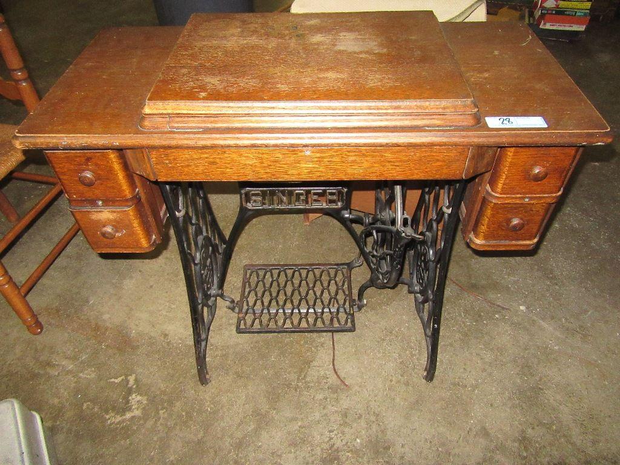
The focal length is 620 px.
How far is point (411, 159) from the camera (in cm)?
96.4
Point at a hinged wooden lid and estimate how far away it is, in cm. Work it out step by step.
Location: (309, 73)
Edges: (158, 78), (461, 73)
Size in the image = sqrt((461 - 158)**2 + (78 - 73)**2) = 303 px
True size ~ 47.8 cm
Depth = focal length * true size / size in the image = 620 * 47.8 / 303 = 97.8 cm
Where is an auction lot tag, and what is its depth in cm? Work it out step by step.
Location: (516, 122)
Edges: (485, 120), (546, 122)
Size in the image = sqrt((546 - 485)**2 + (122 - 120)**2) = 61 px
True size ~ 9.3 cm
Depth = focal length * true size / size in the image = 620 * 9.3 / 61 = 94.5 cm
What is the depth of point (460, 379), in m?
1.40
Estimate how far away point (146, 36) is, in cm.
116.9
